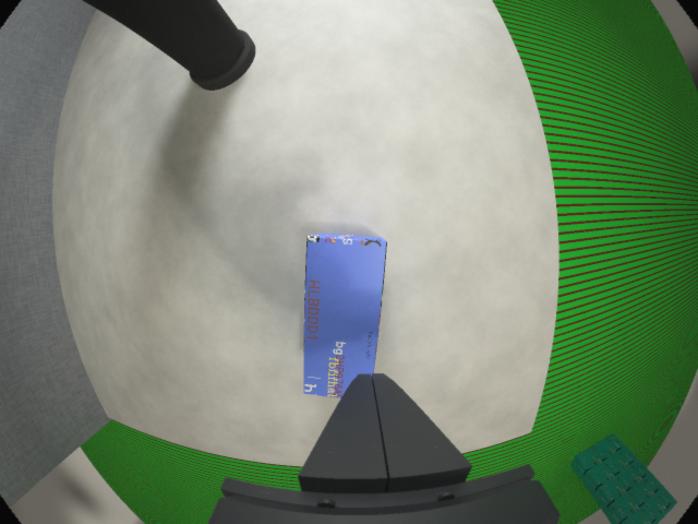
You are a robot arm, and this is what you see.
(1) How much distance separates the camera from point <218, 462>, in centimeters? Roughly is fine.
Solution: Point <218, 462> sits about 123 cm away.
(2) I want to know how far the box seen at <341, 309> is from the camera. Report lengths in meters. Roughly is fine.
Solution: It's about 0.19 m away.
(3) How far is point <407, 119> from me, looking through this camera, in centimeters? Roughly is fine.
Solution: That's 24 cm.
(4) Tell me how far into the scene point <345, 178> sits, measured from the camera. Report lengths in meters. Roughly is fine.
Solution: It's roughly 0.25 m from the lens.
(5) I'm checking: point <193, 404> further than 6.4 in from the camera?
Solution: Yes.
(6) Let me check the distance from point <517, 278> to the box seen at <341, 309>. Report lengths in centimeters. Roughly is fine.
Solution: roughly 21 cm
